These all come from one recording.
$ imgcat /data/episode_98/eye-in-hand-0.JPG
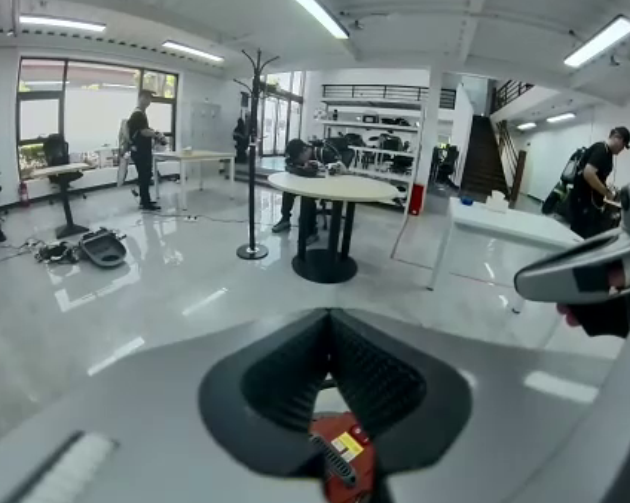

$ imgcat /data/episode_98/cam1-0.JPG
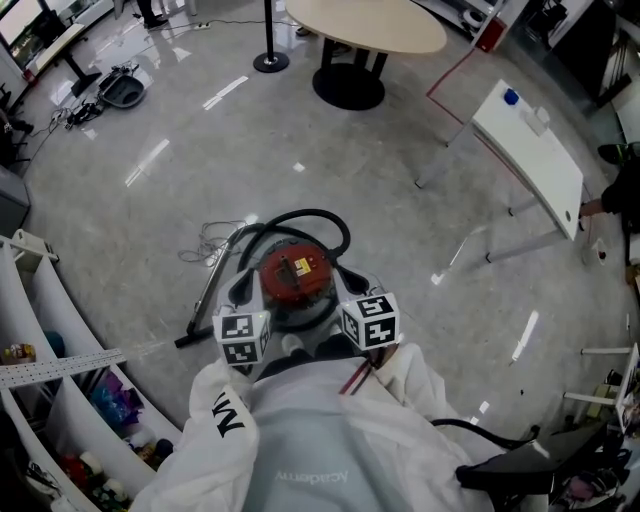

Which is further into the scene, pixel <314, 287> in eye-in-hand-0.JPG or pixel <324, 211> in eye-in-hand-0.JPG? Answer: Pixel <324, 211> in eye-in-hand-0.JPG
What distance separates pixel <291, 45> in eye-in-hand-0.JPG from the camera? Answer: 9.2 ft
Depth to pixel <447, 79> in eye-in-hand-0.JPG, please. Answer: 15.0 ft
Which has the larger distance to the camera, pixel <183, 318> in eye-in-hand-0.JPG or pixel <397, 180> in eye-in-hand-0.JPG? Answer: Pixel <397, 180> in eye-in-hand-0.JPG
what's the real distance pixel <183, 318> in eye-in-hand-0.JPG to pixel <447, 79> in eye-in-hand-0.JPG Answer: 25.3 ft
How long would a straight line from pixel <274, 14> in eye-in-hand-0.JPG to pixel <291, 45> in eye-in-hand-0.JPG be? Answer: 3.4 ft
